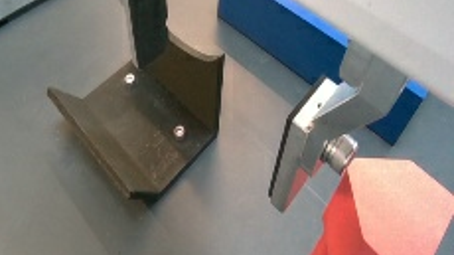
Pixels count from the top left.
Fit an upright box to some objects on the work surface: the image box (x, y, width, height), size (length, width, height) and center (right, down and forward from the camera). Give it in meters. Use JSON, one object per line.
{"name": "black plastic bracket", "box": [47, 34, 178, 166], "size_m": [0.116, 0.103, 0.063], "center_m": [-0.084, -0.006, 0.274]}

